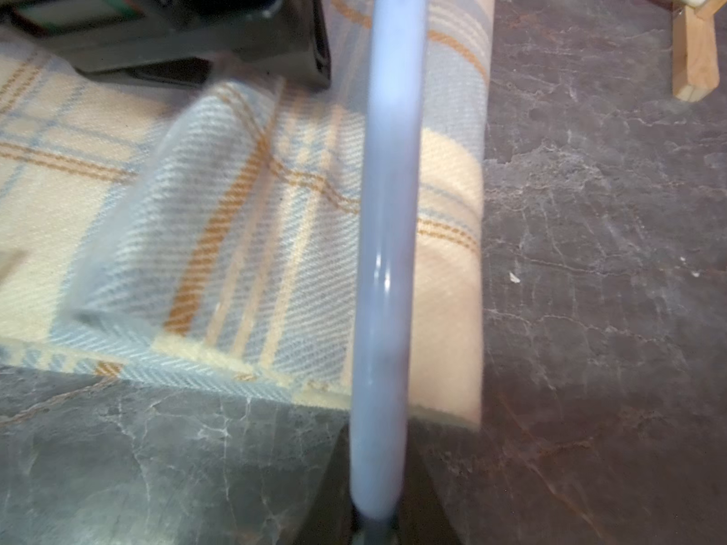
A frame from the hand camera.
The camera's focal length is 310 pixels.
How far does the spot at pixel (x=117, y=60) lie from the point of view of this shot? approximately 84 mm
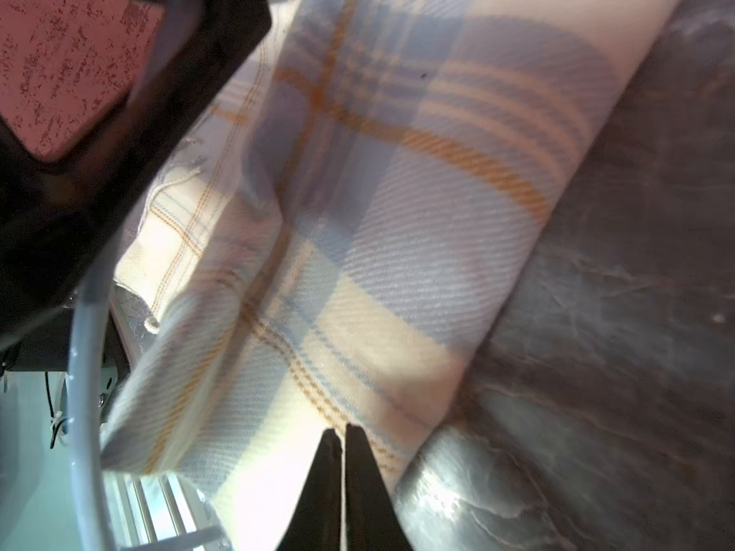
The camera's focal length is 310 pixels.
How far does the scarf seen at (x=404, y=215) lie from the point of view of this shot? approximately 117 mm
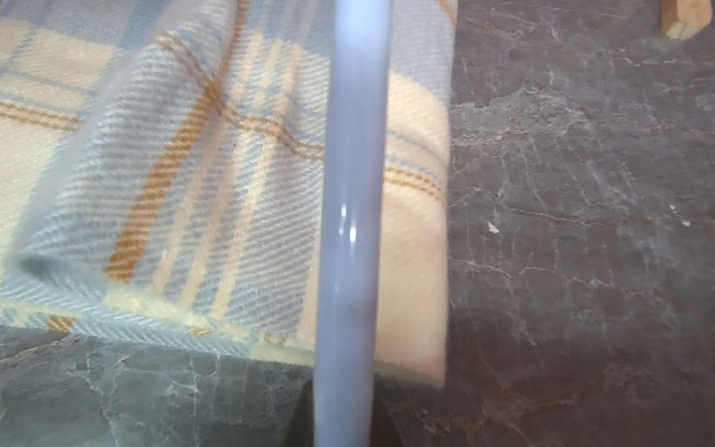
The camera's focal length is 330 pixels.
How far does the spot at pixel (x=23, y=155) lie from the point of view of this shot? approximately 119 mm
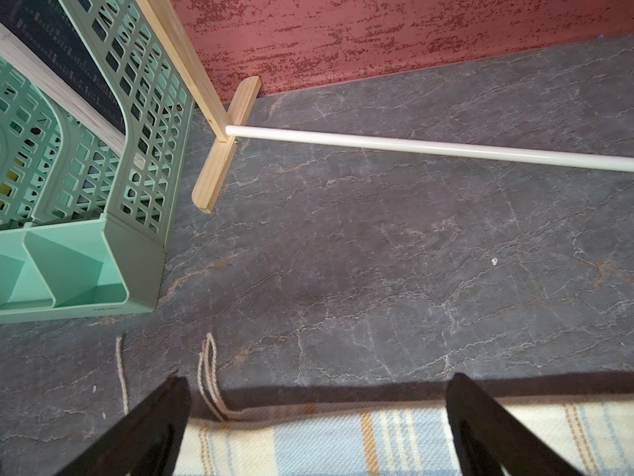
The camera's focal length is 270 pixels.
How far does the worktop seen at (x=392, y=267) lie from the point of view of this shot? approximately 284 mm
